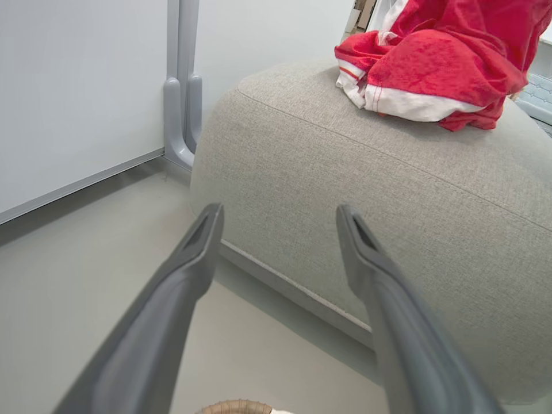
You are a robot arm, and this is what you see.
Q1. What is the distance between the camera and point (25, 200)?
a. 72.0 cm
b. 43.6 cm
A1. b

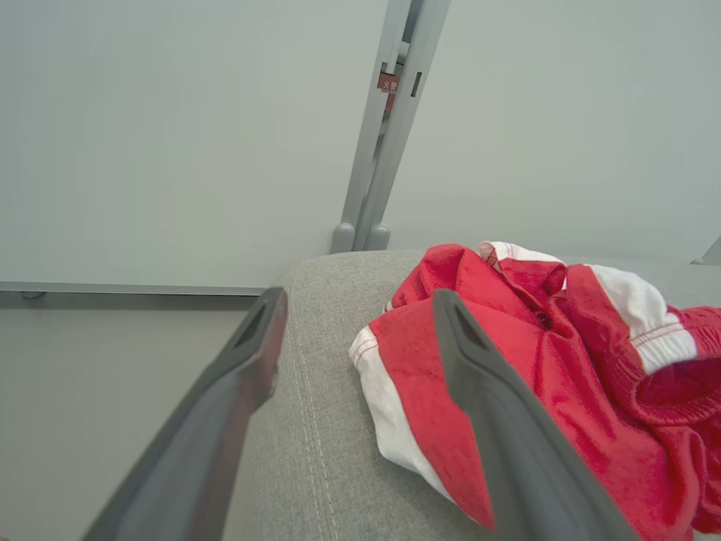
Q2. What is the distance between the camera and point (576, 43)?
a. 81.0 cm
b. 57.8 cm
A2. b

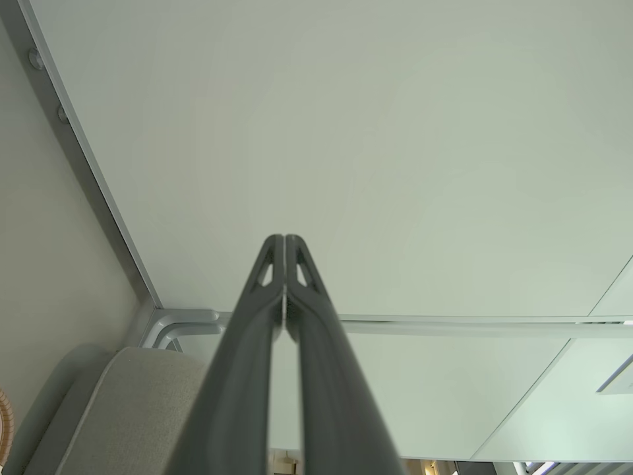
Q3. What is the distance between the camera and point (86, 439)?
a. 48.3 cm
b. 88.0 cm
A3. a

